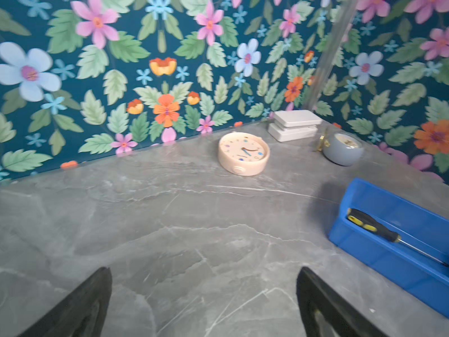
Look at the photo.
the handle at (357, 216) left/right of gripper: Right.
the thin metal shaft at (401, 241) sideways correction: 354 mm to the right.
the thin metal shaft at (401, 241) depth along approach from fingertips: 180 mm.
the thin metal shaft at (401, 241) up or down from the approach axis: Down.
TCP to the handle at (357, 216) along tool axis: 209 mm.
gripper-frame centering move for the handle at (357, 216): 284 mm to the right; 141 mm down.
